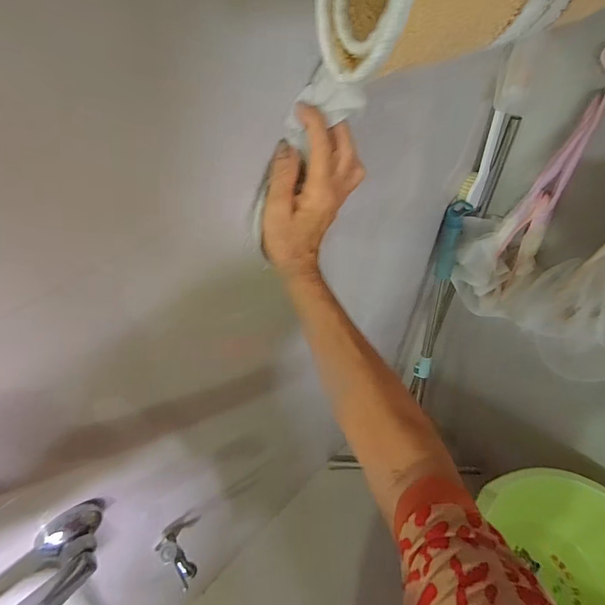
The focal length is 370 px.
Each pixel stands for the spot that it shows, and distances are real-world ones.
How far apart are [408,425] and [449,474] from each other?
0.043 meters

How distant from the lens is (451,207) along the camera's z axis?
655 millimetres

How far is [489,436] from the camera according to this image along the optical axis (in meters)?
1.001

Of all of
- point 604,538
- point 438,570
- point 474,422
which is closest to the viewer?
point 438,570

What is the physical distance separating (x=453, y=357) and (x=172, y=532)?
2.478ft

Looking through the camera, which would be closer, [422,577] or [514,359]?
[422,577]

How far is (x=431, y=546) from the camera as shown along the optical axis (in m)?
0.242

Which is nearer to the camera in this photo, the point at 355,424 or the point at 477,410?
the point at 355,424

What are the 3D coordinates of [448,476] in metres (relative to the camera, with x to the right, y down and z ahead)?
(0.110, 0.129, 0.291)

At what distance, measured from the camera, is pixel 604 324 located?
500 millimetres

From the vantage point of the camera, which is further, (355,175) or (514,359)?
(514,359)

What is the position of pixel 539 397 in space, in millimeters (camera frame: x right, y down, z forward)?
(549, 217, 884)

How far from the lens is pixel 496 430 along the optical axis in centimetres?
98.5

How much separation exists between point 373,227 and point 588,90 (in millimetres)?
336

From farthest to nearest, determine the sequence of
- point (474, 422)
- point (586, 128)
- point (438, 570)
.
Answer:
point (474, 422) → point (586, 128) → point (438, 570)

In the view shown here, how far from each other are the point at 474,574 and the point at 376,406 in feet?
0.390

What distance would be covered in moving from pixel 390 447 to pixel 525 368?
73.9cm

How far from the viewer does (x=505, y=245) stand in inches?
25.35

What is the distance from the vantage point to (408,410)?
0.310m

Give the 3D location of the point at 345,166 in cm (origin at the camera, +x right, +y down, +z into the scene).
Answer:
(3.6, -11.5, 30.5)

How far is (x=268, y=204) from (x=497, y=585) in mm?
287

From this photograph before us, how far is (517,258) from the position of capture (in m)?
0.651

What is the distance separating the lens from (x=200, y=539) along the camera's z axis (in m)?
1.028
